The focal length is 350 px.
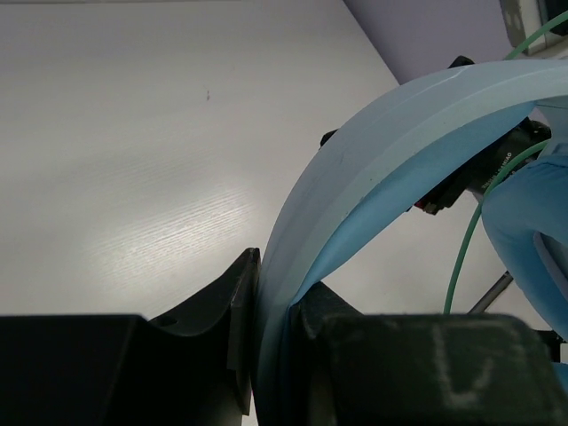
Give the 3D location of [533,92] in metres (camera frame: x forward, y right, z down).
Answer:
(0.082, 0.059, -0.030)

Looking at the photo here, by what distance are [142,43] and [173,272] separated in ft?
1.154

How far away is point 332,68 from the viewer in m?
0.687

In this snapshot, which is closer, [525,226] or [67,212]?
[525,226]

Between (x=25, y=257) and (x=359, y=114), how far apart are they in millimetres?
389

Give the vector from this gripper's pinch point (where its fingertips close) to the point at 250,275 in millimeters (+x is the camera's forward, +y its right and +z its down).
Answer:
(-40, -5, 2)

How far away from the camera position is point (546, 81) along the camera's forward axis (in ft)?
0.266

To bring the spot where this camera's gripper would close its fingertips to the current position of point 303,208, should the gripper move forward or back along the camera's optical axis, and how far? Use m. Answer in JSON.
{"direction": "back", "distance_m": 0.057}

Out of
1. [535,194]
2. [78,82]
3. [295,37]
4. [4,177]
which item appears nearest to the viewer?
[535,194]

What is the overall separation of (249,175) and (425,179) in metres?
0.419

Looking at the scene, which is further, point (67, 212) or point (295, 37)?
point (295, 37)

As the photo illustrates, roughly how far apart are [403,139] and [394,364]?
0.063m

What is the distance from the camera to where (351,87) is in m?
0.689

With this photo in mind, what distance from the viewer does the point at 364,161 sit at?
0.085 m

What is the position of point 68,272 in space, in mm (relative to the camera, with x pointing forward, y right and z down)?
(364, -231, 58)

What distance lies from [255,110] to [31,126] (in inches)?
11.86

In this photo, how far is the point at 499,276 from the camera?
0.667m

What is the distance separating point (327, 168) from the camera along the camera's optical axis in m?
0.094

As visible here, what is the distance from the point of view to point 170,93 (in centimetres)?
50.4

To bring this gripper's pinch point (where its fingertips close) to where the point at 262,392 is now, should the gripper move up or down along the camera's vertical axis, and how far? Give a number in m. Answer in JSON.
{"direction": "down", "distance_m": 0.033}

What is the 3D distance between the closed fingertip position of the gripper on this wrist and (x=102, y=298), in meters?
0.299

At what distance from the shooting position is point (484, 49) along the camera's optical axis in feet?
2.085

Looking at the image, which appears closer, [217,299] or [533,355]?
[533,355]

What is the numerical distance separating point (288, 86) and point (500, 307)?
55.7cm

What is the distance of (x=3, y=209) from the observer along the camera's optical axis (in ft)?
1.182

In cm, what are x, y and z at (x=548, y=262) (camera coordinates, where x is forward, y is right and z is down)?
(15.0, 11.4, 1.9)

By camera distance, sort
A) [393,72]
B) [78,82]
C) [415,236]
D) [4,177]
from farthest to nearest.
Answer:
1. [393,72]
2. [415,236]
3. [78,82]
4. [4,177]
